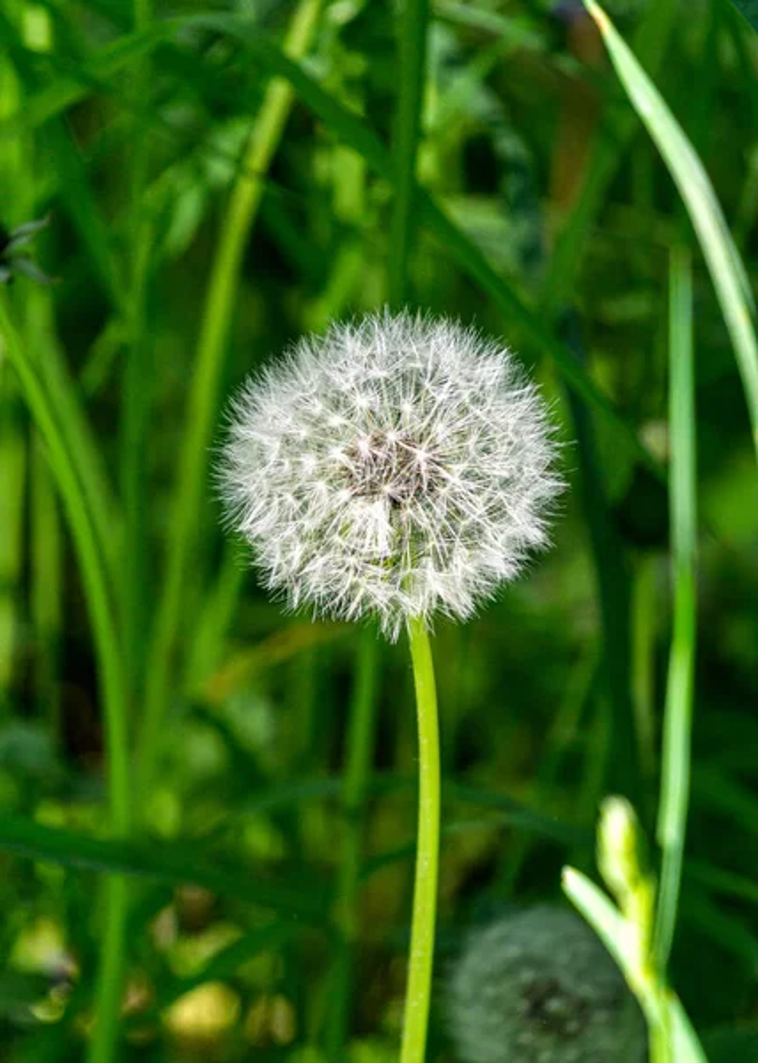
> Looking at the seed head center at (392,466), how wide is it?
1.2 cm
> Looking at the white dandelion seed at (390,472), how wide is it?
4.5 cm
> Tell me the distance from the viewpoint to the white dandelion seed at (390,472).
27.8 cm
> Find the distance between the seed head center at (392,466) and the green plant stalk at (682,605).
4.2 cm
